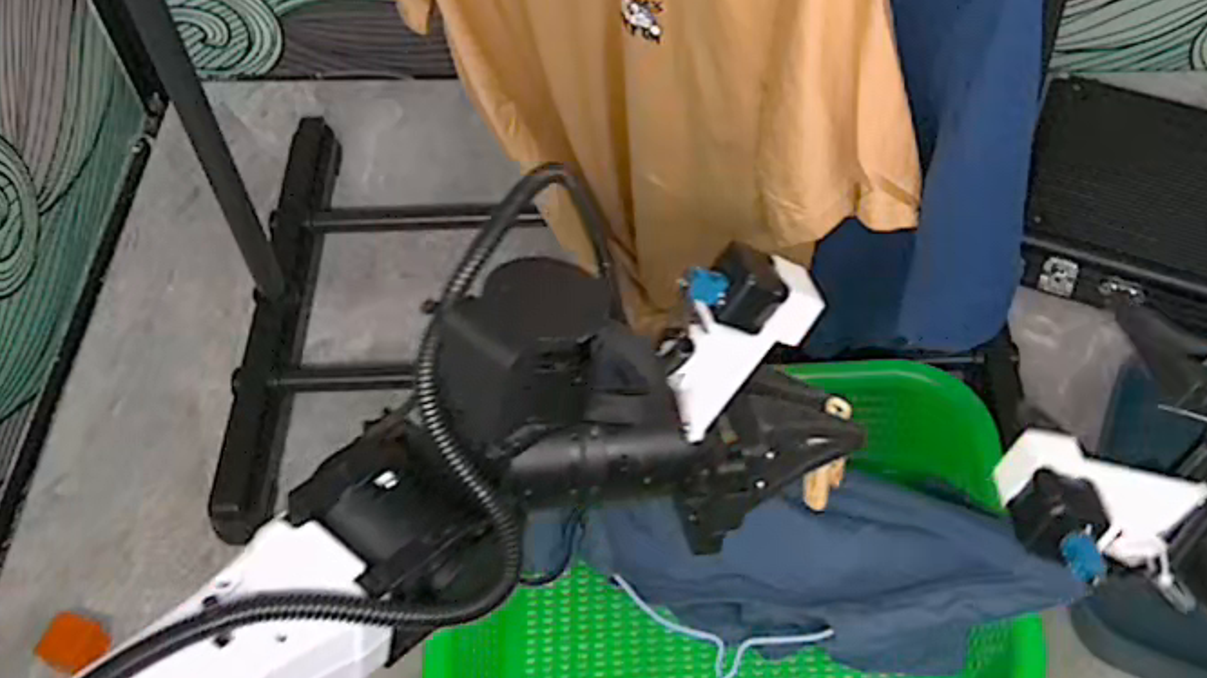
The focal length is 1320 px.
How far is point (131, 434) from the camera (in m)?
1.001
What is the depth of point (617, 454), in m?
0.620
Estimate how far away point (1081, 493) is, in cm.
56.5
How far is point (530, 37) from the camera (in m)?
0.863
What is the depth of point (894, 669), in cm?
87.5
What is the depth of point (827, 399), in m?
0.681
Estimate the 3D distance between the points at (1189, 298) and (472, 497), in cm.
64.7
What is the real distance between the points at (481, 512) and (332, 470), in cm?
6.7
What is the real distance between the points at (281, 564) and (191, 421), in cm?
53.8
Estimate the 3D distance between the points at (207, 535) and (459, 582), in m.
0.473
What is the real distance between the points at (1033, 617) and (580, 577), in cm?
28.5
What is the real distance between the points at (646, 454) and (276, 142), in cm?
70.3
